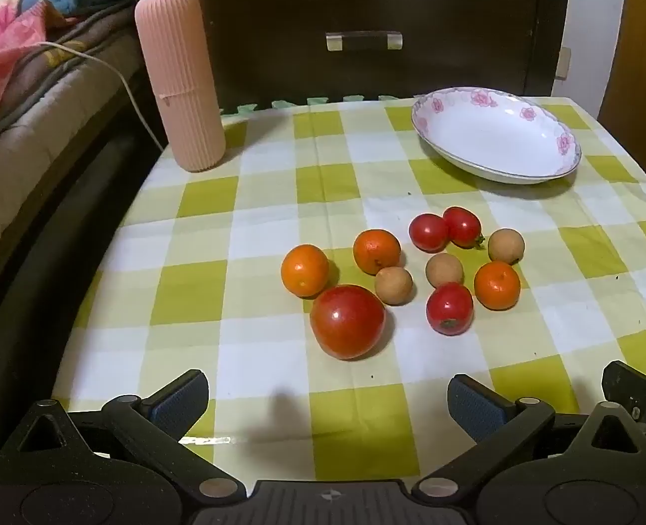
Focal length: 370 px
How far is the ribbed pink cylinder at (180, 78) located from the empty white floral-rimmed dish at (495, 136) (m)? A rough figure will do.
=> 0.33
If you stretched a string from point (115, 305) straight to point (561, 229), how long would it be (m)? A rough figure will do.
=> 0.38
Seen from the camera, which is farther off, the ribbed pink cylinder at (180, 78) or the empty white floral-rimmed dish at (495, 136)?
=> empty white floral-rimmed dish
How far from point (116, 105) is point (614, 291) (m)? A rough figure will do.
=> 0.54
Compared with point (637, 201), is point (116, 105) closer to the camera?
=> no
